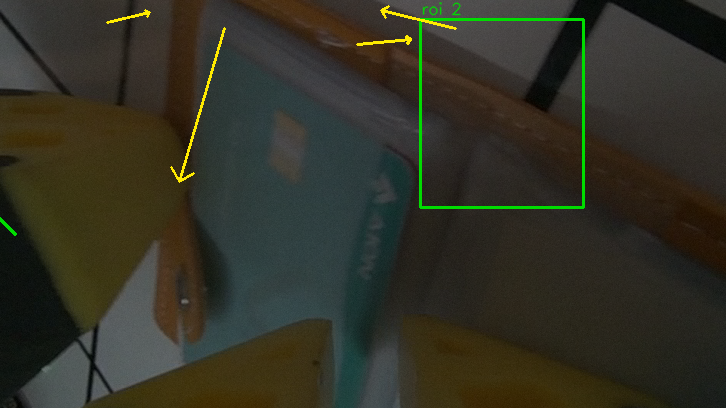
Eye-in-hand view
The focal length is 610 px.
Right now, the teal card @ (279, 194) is 3.0cm from the gripper tips.
